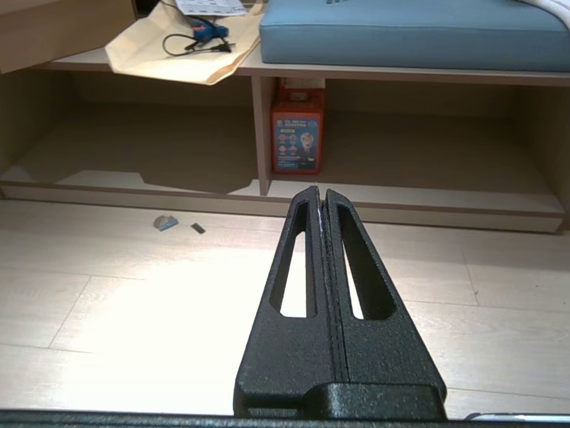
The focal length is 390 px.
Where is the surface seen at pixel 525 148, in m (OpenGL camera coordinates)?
(0.747, 0.204, -1.191)

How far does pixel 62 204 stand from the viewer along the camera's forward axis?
1146mm

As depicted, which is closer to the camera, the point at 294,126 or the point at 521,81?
the point at 521,81

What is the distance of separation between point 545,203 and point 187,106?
1.18m

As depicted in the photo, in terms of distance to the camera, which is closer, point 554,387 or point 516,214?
point 554,387

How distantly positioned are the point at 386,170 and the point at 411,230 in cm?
19.3

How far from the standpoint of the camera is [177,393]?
0.74m

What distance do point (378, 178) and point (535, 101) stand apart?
21.43 inches

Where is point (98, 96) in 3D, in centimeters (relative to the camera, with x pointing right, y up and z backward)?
(-70.0, 44.1, -145.1)

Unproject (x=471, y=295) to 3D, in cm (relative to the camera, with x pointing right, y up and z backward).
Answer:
(43.5, -19.1, -89.7)

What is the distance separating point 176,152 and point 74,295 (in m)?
0.51

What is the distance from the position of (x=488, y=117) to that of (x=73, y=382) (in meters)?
1.43

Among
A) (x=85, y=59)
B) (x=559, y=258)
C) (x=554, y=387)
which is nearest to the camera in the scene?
(x=554, y=387)

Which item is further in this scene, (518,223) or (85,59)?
(518,223)

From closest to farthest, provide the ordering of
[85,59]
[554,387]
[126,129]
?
[554,387] < [85,59] < [126,129]

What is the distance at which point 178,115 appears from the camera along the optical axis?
1374 mm

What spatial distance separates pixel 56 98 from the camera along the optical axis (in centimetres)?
133.0

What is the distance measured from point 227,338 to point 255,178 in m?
0.47

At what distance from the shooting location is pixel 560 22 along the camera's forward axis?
0.74 meters

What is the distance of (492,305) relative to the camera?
0.87 metres

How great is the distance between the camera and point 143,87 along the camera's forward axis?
1.41 m

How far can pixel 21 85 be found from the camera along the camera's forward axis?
1181 mm

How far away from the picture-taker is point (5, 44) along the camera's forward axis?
0.78 m
